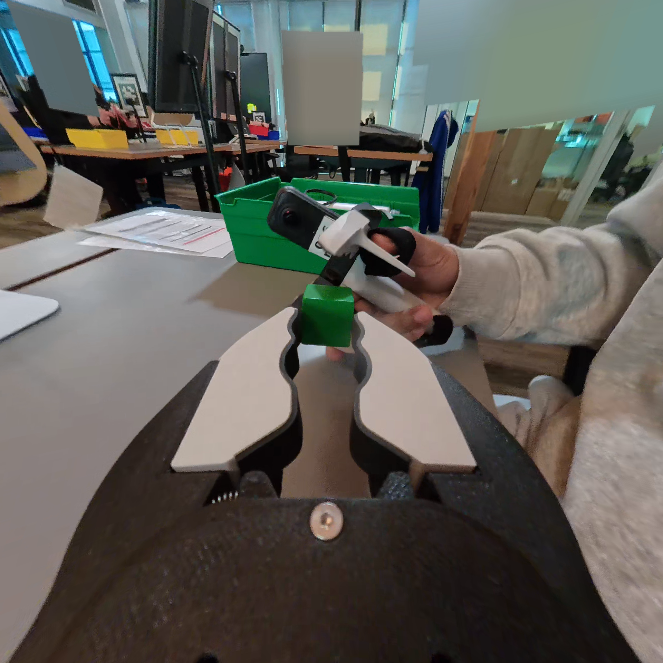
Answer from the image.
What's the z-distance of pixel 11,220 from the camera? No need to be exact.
Approximately 289 centimetres.
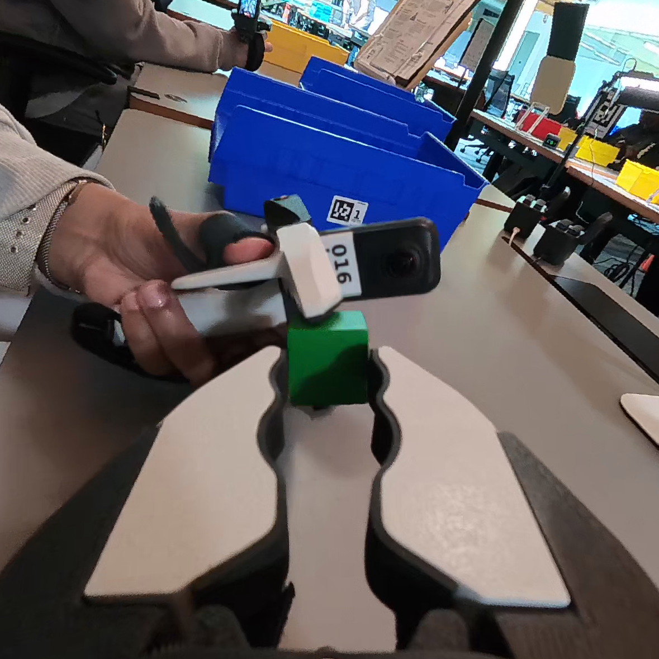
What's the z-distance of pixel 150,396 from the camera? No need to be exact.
Approximately 25 centimetres.
